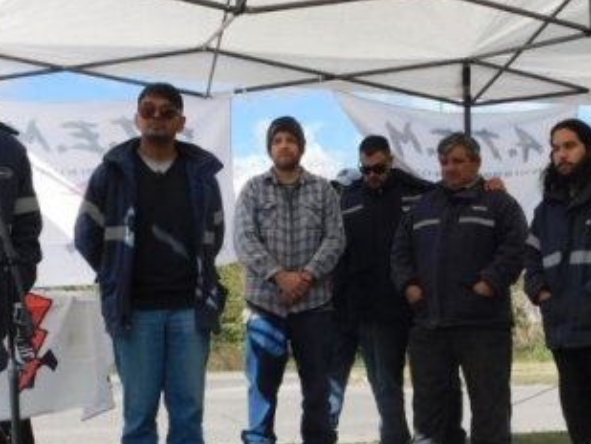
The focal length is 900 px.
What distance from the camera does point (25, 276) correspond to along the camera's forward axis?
3291mm

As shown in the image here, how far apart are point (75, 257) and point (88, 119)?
1.00m

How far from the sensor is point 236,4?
495cm

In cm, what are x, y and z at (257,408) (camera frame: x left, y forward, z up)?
(21, 493, -102)

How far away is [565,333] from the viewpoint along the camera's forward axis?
4190mm

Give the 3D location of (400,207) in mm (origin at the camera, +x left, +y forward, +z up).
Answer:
(-622, 5292, 85)

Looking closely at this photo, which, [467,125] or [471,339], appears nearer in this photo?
[471,339]

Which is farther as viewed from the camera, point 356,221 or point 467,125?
point 467,125

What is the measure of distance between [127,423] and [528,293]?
6.72 ft

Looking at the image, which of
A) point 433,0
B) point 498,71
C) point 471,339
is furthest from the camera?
point 498,71

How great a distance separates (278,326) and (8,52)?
9.11 ft

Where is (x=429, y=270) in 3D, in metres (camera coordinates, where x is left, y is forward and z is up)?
(-0.71, 4.70, -0.26)

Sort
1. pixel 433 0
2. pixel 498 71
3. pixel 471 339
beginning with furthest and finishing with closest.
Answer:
1. pixel 498 71
2. pixel 433 0
3. pixel 471 339

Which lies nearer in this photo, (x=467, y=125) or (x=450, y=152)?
(x=450, y=152)

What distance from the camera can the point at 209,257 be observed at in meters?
4.02

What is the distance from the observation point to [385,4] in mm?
5502

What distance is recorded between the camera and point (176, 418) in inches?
156

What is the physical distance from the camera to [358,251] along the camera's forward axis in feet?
17.1

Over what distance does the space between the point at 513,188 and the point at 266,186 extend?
9.39ft

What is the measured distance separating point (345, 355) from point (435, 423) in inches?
34.7

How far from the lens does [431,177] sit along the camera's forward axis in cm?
687

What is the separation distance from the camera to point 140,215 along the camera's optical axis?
3950mm

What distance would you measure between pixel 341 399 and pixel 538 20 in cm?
267
